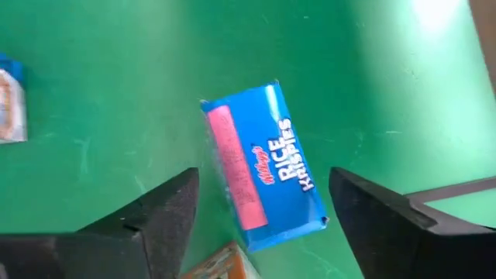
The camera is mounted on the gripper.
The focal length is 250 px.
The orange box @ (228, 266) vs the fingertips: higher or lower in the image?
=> Lower
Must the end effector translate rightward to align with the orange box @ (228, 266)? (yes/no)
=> No
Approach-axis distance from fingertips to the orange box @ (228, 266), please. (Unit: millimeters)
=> 32 mm
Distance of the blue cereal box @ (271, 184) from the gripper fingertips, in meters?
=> 0.002 m
